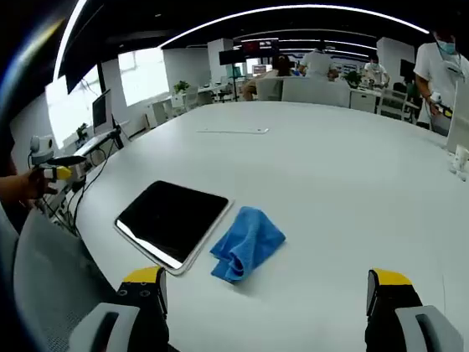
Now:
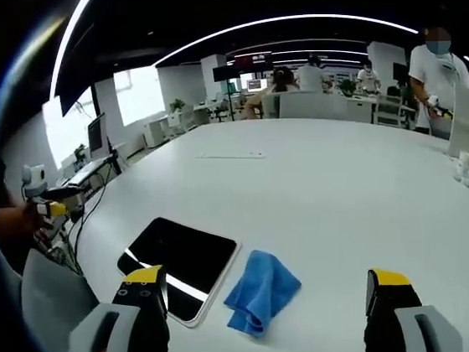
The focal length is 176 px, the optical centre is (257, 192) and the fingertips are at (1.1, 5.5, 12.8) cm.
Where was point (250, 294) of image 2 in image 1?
[236, 243]
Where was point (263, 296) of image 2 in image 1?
[247, 244]
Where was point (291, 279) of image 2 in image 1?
[275, 232]
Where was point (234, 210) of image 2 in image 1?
[229, 175]
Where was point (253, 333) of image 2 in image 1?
[234, 280]
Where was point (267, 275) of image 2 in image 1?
[252, 227]
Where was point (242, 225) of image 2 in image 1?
[238, 188]
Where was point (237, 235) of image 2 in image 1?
[230, 195]
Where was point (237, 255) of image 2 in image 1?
[228, 211]
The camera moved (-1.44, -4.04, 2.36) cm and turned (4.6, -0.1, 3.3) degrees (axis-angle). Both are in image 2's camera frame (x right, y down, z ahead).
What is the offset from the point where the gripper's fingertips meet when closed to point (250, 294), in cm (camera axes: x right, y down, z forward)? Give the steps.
Match in image 1: (236, 243)
Lens distortion: too large to triangulate
Depth by eye ≈ 19.2 cm
Right of the camera ≈ -0.9 cm
Down from the camera ≈ 12.7 cm
From the fingertips = (right, down, depth) - fingertips = (-0.9, 12.7, 19.2) - (1.1, 5.5, 12.8) = (-2.0, 7.2, 6.4) cm
Is that point where the fingertips would close? no
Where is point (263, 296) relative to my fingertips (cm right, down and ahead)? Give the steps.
Match in image 1: (247, 244)
Lens distortion: too large to triangulate
Depth by eye ≈ 17.3 cm
Right of the camera ≈ 0.6 cm
Down from the camera ≈ 11.7 cm
From the fingertips = (right, down, depth) - fingertips = (0.6, 11.7, 17.3) - (1.1, 5.5, 12.8) = (-0.5, 6.2, 4.5) cm
Is that point where the fingertips would close? no
